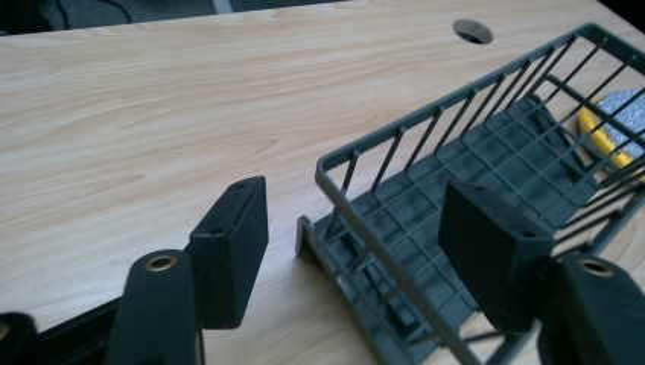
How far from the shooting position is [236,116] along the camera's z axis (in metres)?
0.27

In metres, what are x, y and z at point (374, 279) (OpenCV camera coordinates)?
(0.031, 0.056, 0.189)

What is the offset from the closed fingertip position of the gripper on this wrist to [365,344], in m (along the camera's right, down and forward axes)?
(0.016, 0.088, 0.079)

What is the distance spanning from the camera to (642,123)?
0.957ft

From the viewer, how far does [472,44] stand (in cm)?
36.9

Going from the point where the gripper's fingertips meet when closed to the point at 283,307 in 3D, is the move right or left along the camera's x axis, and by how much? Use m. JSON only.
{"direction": "left", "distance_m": 0.033}

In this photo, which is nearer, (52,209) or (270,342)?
(270,342)

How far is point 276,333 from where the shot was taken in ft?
0.62

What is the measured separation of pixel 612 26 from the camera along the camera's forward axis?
0.44 meters

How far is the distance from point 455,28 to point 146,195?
0.38m

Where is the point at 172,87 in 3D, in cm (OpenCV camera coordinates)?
(-12.5, -8.0, 27.6)

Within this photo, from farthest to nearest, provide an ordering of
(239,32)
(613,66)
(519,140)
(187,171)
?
(613,66)
(239,32)
(519,140)
(187,171)

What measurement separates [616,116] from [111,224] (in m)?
0.41

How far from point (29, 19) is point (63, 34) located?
1.20 meters

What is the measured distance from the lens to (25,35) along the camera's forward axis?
0.28 metres

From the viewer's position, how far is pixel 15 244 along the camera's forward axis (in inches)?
7.67

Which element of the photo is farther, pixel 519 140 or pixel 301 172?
pixel 519 140

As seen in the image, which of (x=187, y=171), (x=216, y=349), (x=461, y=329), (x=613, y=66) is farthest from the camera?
(x=613, y=66)

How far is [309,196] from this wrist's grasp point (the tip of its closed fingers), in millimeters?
128

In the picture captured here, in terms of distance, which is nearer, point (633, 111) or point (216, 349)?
point (216, 349)

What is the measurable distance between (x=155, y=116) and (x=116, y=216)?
0.09 metres

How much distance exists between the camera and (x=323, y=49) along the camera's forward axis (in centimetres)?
32.9

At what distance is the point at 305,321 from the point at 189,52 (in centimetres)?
25.5

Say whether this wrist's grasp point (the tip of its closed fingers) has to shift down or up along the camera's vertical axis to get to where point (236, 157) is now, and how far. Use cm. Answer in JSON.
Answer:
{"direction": "up", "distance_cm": 2.5}

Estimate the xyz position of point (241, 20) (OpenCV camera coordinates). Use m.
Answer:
(-0.082, -0.166, 0.336)

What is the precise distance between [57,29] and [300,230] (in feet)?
4.79

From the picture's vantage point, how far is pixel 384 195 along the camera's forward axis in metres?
0.24
